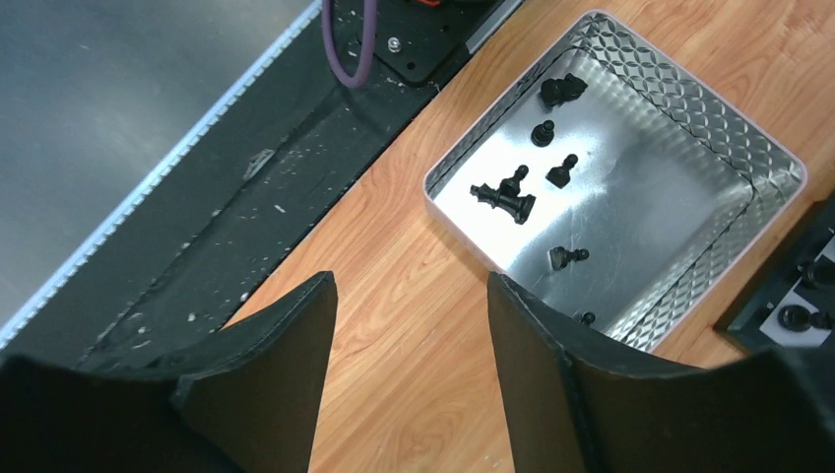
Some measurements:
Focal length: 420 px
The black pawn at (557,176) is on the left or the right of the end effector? Right
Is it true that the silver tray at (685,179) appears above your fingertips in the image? Yes
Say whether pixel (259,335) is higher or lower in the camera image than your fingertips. Lower
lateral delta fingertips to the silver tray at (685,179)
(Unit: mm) 200 mm to the right
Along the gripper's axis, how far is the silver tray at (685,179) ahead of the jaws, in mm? 140 mm
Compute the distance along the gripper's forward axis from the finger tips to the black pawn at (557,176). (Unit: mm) 141 mm
